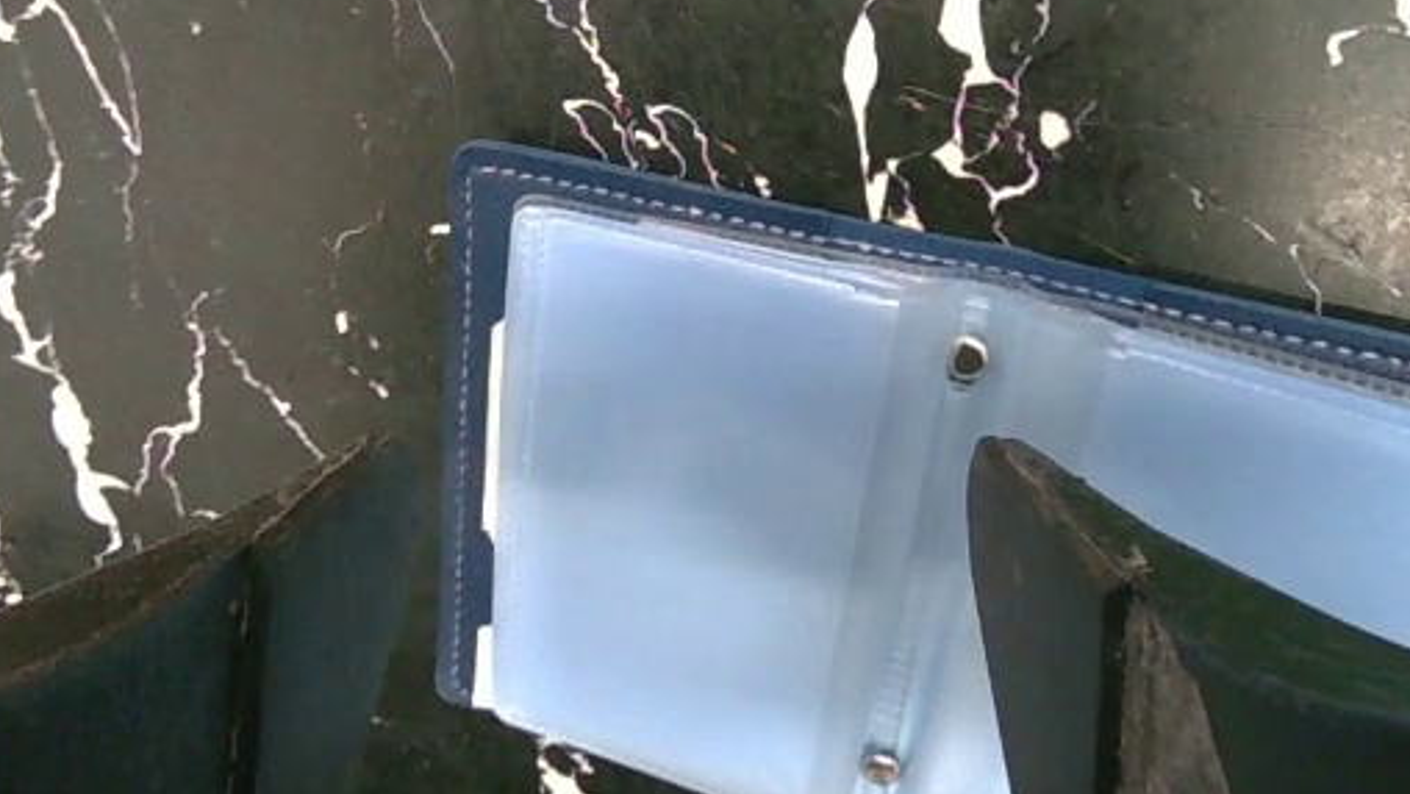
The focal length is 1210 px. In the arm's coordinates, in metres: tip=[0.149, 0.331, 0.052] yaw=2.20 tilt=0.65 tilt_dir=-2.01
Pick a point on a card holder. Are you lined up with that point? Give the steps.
Card holder: at (739, 365)
Where the gripper would land, going straight down: (756, 388)
Gap right in the image ≈ -0.003 m
Gap up in the image ≈ 0.003 m
Image right, in the arm's axes = (cos(yaw), sin(yaw)) = (cos(2.20), sin(2.20)) = (-0.589, 0.808)
Image up, in the arm's axes = (-sin(yaw), cos(yaw)) = (-0.808, -0.589)
Move = gap right × image right + gap up × image up = -0.003 × (-0.589, 0.808) + 0.003 × (-0.808, -0.589) = (-0.001, -0.004) m
New position = tip + move = (0.149, 0.331) + (-0.001, -0.004) = (0.148, 0.327) m
Length of the move = √((-0.001)² + (-0.004)²) = 0.004 m
Lined up (within 0.02 m)? 0.004 < 0.02, so yes
